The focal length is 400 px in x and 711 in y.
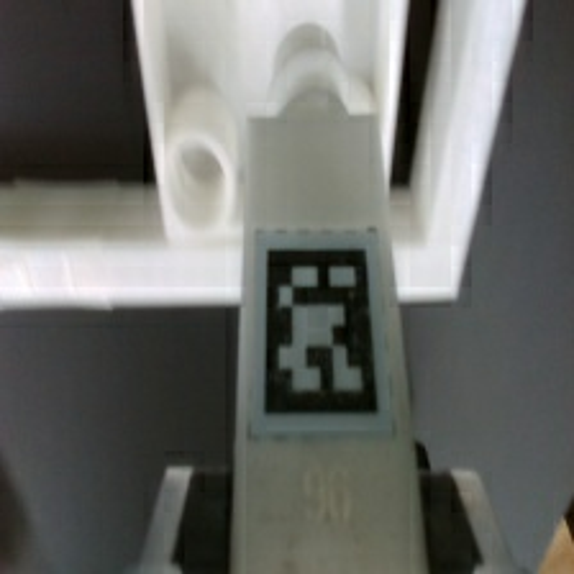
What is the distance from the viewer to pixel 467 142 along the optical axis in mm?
174

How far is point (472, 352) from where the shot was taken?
10.44 inches

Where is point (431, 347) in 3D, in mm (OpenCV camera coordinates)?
(91, 23, 261)

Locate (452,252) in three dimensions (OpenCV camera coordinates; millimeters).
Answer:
(77, -8, 194)

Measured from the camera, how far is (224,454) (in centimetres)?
28.9

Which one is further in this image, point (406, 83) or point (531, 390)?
point (531, 390)

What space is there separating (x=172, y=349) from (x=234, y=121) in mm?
100

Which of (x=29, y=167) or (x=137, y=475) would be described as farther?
(x=137, y=475)

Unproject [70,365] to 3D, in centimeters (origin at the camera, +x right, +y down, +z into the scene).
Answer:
(-13.5, 2.8, 24.8)

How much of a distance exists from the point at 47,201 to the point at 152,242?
5.7 centimetres

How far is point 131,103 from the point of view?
19.0 centimetres

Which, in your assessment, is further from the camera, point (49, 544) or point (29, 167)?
point (49, 544)

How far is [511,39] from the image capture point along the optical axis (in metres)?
0.159

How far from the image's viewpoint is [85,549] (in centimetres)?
32.1

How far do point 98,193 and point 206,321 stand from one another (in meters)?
0.072

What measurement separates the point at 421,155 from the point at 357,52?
0.046m

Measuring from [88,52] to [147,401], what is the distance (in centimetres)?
13.2

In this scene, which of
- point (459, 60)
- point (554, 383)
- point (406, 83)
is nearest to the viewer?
point (459, 60)

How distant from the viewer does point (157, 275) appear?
19.0 cm

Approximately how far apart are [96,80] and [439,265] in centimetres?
16.8

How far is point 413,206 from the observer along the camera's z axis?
0.210 meters

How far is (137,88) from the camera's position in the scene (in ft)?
0.616

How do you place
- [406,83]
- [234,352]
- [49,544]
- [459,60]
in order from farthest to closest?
[49,544] > [234,352] > [406,83] > [459,60]
